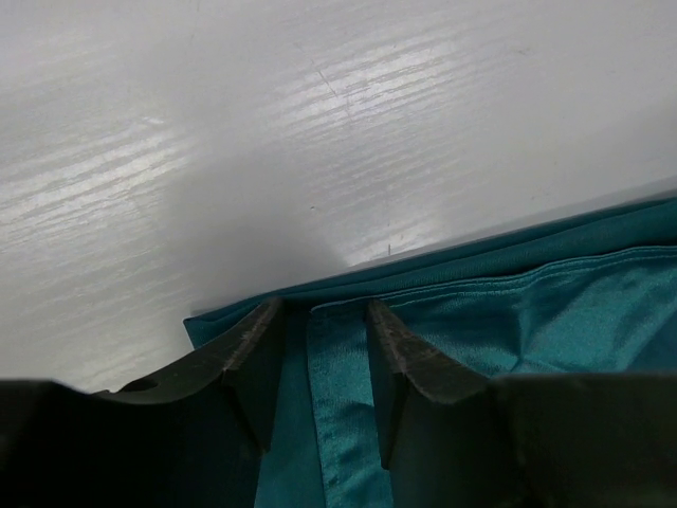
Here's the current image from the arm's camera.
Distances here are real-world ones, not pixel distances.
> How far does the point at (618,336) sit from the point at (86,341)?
~216 mm.
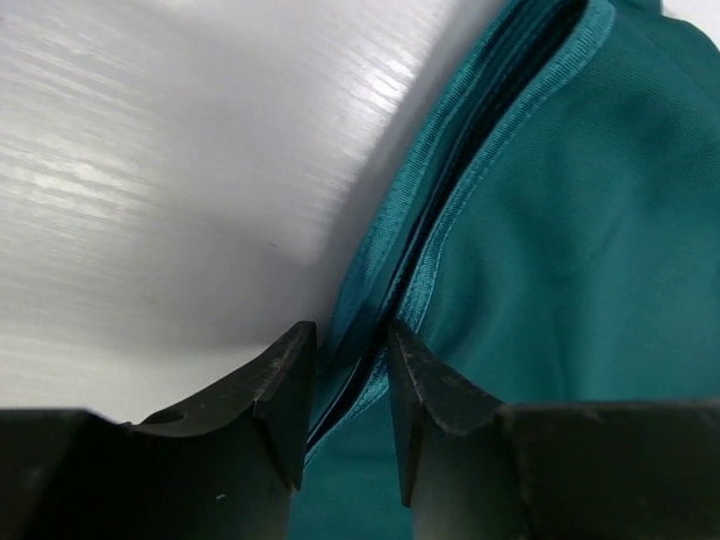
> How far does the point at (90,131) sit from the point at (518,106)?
~113 mm.
